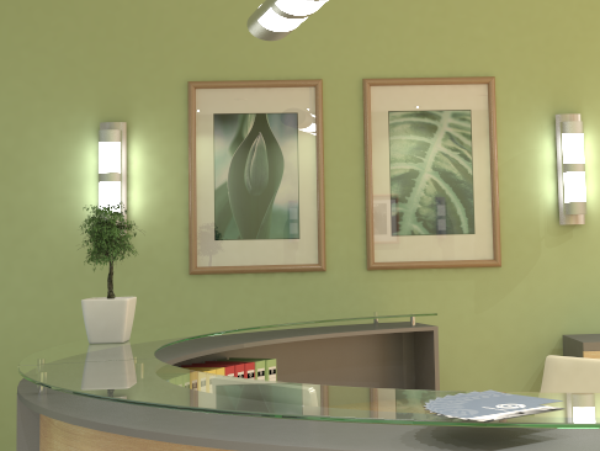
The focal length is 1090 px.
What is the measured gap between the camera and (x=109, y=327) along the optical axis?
12.9 ft

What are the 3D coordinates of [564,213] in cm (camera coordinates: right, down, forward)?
(136, -6, 554)

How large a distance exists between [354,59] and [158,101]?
104 centimetres

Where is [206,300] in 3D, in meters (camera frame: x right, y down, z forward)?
(-0.47, 0.38, 5.69)

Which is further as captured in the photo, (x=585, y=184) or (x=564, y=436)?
(x=585, y=184)

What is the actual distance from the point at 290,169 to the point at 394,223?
0.61 m

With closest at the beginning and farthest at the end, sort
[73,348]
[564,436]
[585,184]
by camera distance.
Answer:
[564,436] → [73,348] → [585,184]

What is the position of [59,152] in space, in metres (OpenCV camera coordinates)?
(-1.23, -0.38, 5.72)

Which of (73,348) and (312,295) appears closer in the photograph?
(73,348)

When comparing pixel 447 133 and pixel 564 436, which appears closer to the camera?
pixel 564 436

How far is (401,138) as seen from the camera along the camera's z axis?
5676mm

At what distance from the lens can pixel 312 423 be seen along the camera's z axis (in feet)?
7.88

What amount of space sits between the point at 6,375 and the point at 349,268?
1803mm

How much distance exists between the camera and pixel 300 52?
5701 millimetres

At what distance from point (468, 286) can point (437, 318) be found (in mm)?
230

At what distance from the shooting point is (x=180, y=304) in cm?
569

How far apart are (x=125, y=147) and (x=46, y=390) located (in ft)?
9.07

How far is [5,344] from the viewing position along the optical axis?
18.7 ft

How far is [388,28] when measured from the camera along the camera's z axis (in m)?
5.69

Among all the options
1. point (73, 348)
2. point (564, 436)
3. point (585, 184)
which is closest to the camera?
point (564, 436)

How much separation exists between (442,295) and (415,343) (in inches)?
17.2

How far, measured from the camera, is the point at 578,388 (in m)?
3.75

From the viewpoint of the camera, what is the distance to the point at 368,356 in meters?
5.26
